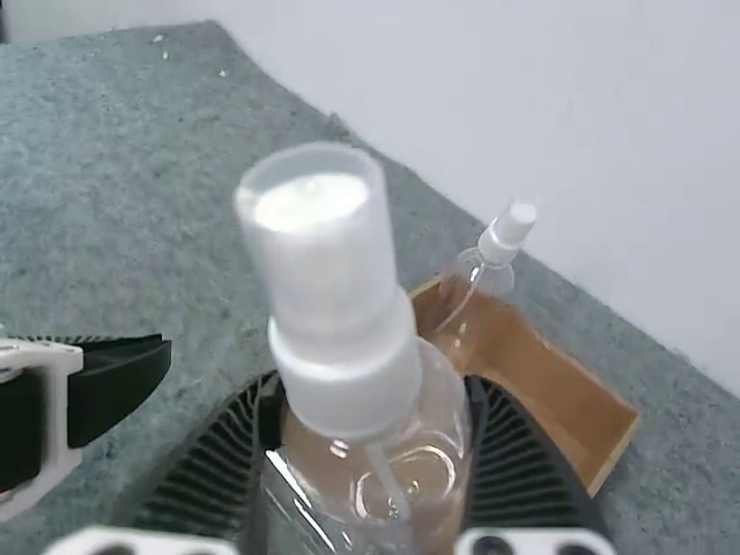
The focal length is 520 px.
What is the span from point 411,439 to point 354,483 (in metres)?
0.02

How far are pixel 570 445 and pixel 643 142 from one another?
239 millimetres

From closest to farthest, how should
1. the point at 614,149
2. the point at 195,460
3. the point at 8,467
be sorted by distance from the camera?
the point at 195,460 → the point at 8,467 → the point at 614,149

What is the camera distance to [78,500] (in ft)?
0.84

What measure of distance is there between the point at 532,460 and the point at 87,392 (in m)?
0.13

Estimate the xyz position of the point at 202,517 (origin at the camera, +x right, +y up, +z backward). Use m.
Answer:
(-0.028, -0.038, -0.084)

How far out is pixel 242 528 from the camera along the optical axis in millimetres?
85

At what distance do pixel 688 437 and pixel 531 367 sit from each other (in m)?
0.12

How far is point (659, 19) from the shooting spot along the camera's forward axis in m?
0.37

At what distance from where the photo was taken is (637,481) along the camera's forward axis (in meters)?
0.34

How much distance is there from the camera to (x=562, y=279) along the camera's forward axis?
0.47 m

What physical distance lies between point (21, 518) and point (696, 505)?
39.1 centimetres

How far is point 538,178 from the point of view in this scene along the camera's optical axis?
18.76 inches

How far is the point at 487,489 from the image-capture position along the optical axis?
0.09m

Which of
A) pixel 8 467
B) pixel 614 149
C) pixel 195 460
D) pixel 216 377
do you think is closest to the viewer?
pixel 195 460

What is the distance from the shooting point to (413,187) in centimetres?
52.7

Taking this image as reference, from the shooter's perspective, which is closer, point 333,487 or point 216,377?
point 333,487

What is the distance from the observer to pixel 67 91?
496 mm

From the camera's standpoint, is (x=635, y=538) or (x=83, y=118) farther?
(x=83, y=118)

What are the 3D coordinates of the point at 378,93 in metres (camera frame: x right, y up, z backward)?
(-0.002, 0.195, -0.549)

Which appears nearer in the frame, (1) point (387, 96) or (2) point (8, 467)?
(2) point (8, 467)

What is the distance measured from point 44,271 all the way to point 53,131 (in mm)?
170

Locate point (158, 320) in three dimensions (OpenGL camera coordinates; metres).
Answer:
(-0.142, -0.027, -0.334)
